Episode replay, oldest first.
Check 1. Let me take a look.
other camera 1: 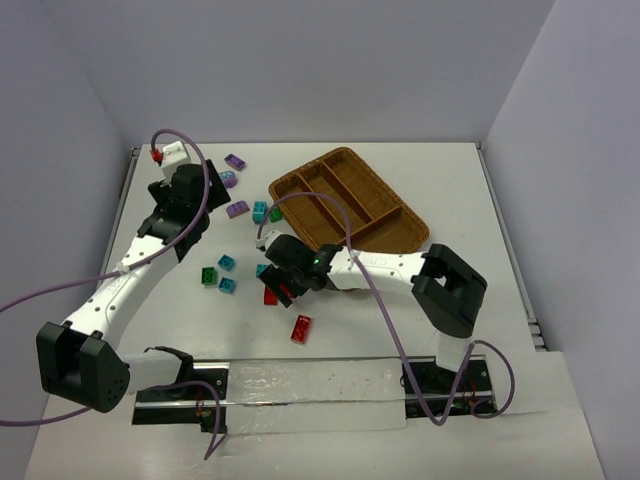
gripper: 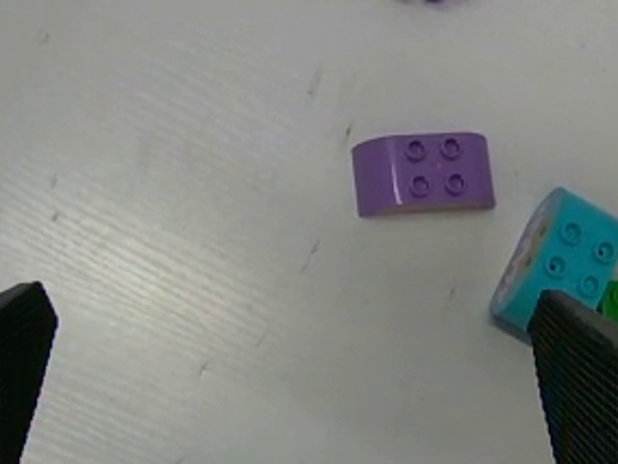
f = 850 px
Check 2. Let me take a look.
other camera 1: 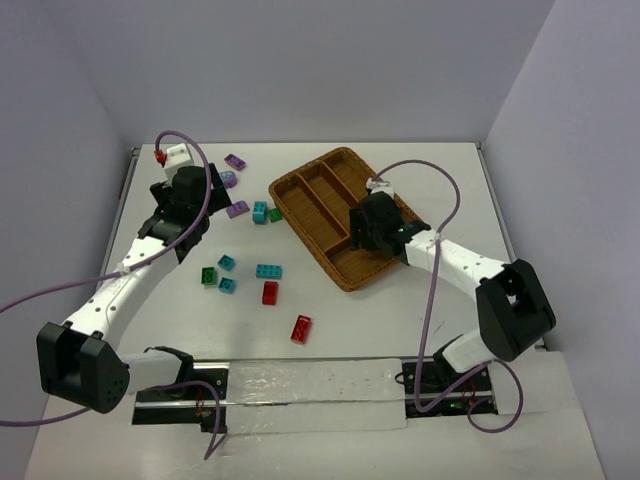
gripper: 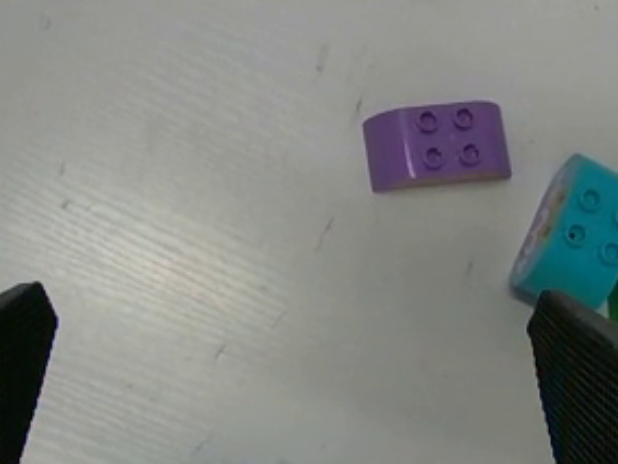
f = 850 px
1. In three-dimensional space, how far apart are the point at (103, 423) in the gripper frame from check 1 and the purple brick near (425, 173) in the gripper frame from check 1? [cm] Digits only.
16.8
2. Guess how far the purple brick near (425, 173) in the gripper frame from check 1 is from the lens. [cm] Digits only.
36.5
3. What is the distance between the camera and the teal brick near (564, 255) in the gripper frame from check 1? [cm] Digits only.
34.7
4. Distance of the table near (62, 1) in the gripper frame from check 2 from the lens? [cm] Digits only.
37.2
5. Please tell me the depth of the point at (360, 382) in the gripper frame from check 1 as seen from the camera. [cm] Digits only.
36.2
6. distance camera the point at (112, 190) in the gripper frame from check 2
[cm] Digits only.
35.8
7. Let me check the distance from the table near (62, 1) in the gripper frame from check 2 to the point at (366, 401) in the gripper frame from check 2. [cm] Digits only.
21.7
